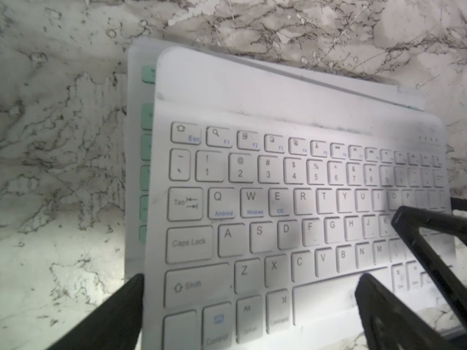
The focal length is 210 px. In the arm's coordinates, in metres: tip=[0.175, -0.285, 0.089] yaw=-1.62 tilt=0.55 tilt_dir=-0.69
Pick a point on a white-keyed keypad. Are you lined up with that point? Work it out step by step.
White-keyed keypad: at (284, 200)
Going straight down, the gripper lands at: (249, 284)
Error right in the image ≈ 0.022 m
Error up in the image ≈ 0.032 m
Image right, in the arm's axes = (cos(yaw), sin(yaw)) = (cos(-1.62), sin(-1.62)) = (-0.049, -0.999)
Image up, in the arm's axes = (-sin(yaw), cos(yaw)) = (0.999, -0.049)
Move = error right · image right + error up · image up = 0.022 · (-0.049, -0.999) + 0.032 · (0.999, -0.049) = (0.031, -0.024) m
Goal = tip + move = (0.175, -0.285) + (0.031, -0.024) = (0.206, -0.309) m
Distance to move = √(0.031² + (-0.024)²) = 0.039 m
Lined up (within 0.02 m)? 0.039 ≥ 0.02, so no
